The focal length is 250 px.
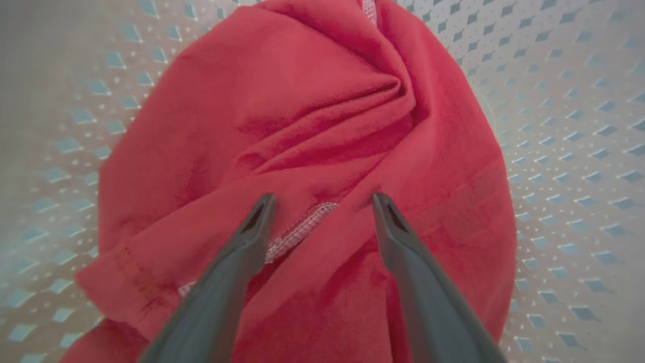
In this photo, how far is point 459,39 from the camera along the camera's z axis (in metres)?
0.157

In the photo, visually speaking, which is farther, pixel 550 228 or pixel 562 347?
pixel 550 228

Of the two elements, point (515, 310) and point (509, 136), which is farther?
point (509, 136)

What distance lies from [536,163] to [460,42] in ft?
0.305

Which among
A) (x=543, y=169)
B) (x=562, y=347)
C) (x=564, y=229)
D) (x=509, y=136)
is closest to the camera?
(x=562, y=347)

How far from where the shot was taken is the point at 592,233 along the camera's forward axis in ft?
0.377

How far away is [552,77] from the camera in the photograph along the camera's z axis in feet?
0.459

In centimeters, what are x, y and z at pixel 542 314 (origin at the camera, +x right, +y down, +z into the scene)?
(11.3, 7.1, 12.0)

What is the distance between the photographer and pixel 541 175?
0.492 feet

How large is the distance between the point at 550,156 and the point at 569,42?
2.56 inches

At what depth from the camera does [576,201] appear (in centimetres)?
12.7

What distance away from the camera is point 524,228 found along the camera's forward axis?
14.8cm

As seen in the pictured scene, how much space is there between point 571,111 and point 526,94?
2.8cm

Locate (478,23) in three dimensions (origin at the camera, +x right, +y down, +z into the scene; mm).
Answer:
(94, -91, 142)

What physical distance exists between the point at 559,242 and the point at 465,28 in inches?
5.32

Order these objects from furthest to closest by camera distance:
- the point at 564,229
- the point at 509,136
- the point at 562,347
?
the point at 509,136 > the point at 564,229 > the point at 562,347

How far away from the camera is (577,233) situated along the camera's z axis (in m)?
0.121

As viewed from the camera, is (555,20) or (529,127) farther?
(529,127)

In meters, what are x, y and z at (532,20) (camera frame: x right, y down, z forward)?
(0.114, -0.084, 0.125)

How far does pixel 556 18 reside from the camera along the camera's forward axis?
0.118 meters

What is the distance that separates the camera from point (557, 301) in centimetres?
11.7
